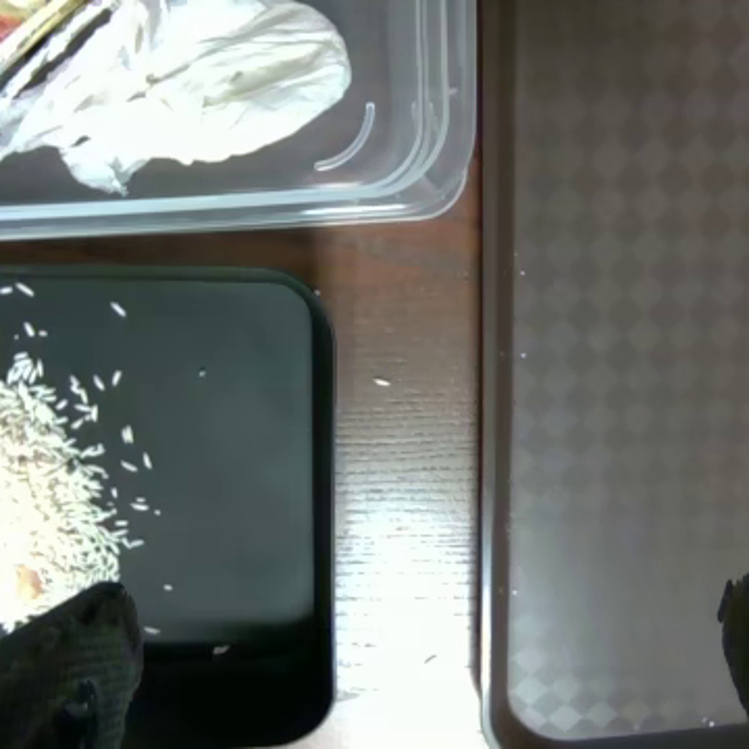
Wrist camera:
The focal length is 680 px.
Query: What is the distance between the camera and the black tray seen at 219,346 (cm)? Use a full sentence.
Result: The distance from the camera to the black tray seen at 219,346 is 26.0cm.
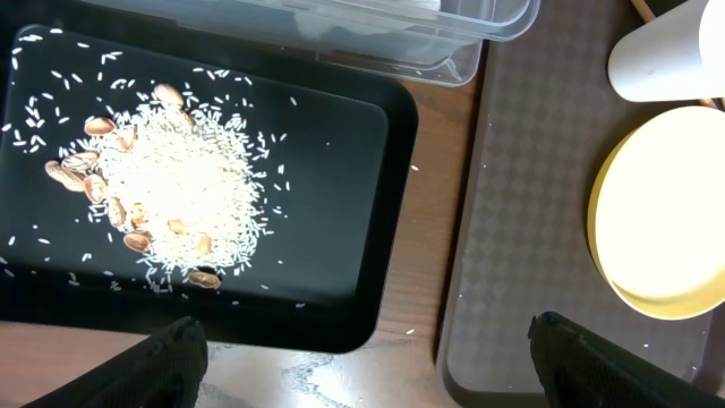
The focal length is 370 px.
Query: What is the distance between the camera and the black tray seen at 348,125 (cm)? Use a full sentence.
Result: The distance from the camera to the black tray seen at 348,125 is 27.4cm.
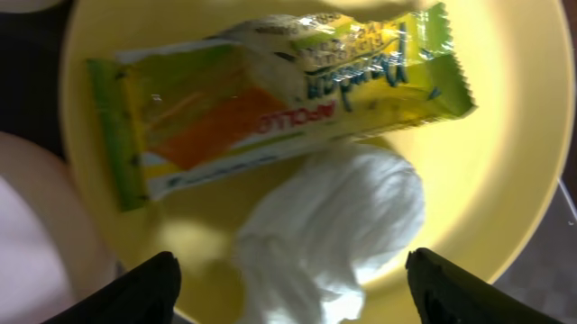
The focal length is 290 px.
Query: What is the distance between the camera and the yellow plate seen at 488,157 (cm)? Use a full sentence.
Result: The distance from the camera to the yellow plate is 12.7cm.
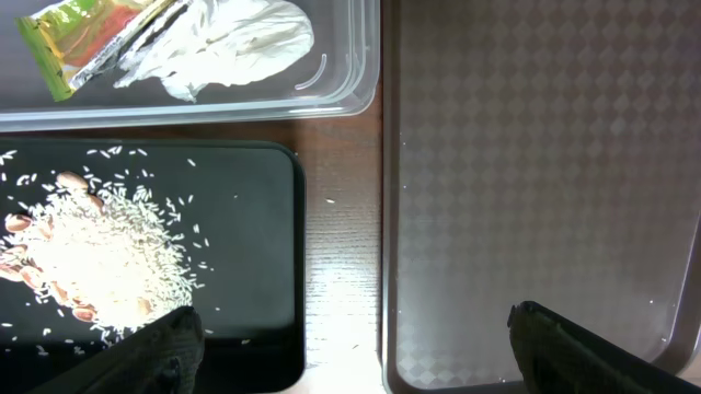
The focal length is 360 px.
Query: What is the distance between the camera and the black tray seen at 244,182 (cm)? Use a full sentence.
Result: The distance from the camera to the black tray seen at 244,182 is 26.1cm.
